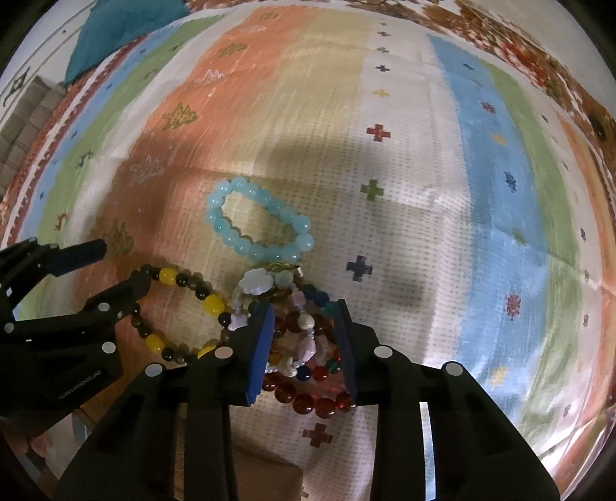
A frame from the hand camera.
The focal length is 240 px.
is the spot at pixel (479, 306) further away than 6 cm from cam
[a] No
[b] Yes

[b]

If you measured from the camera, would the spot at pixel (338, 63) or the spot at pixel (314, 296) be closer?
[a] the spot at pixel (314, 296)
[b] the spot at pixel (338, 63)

[a]

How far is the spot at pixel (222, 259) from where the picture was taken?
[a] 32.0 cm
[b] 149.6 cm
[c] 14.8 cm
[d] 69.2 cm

[c]

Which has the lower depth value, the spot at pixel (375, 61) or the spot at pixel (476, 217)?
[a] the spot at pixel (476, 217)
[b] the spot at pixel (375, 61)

[a]

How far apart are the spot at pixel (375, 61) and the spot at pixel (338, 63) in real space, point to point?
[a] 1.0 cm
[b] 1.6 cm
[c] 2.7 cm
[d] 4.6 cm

[d]

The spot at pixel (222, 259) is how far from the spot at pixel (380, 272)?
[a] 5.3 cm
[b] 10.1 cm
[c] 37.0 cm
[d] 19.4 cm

[b]

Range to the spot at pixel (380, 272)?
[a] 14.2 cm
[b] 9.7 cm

[a]

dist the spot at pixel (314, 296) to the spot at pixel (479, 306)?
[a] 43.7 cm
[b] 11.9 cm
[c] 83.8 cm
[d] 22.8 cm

[b]

